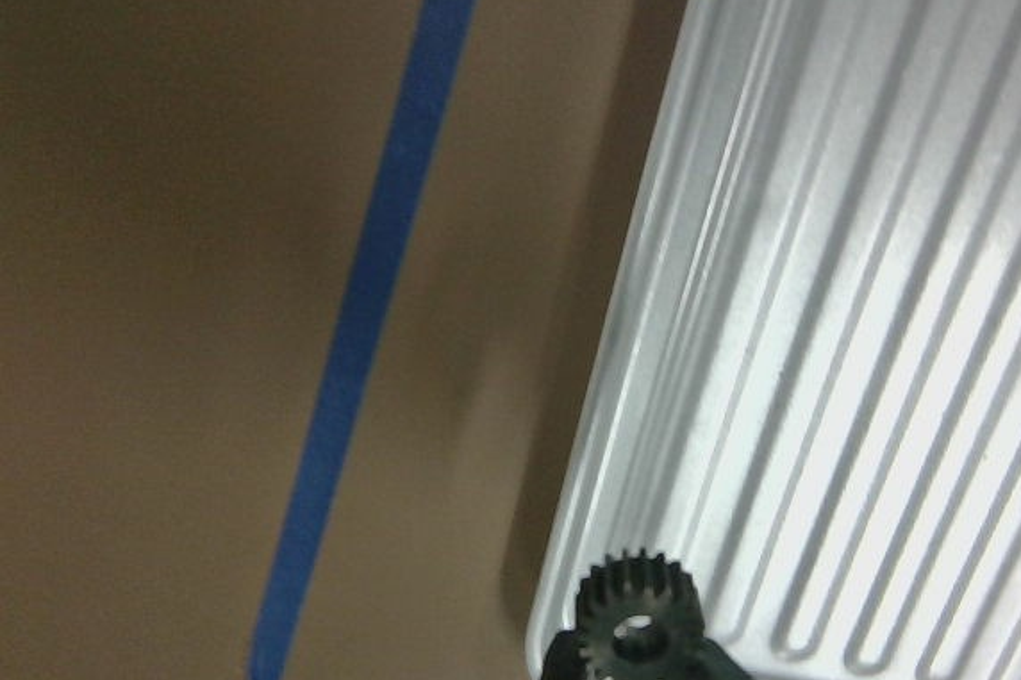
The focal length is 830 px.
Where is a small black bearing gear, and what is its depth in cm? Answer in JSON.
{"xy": [639, 621], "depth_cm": 14.9}
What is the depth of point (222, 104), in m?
0.166
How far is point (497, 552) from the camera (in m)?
0.202
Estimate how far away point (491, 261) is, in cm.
17.7
